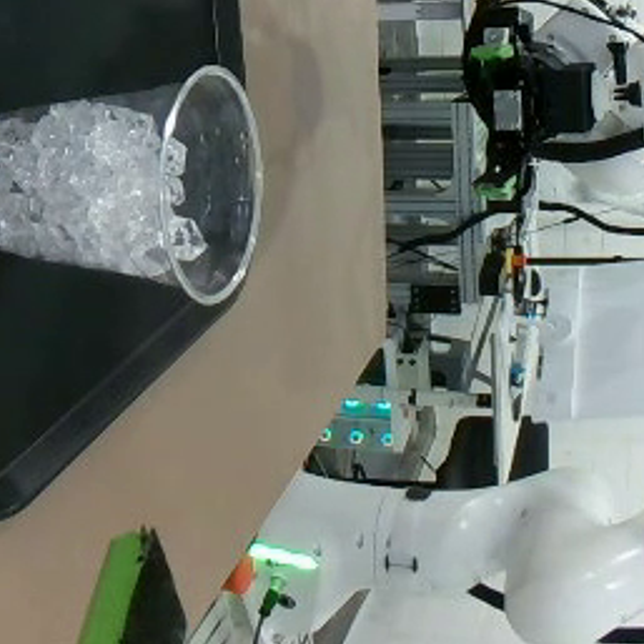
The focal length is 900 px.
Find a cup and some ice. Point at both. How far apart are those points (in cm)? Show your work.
Cup: at (136, 184), depth ≈ 31.9 cm
Ice: at (71, 184), depth ≈ 32.0 cm
Difference in the image plane ≈ 2.6 cm
Depth difference = 32.0 - 31.9 = 0.1 cm
Total distance = √(difference in the image plane² + depth difference²) = √(2.6² + 0.1²) = 2.6 cm
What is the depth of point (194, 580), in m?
0.59
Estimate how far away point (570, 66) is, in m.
0.70
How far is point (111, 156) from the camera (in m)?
0.32
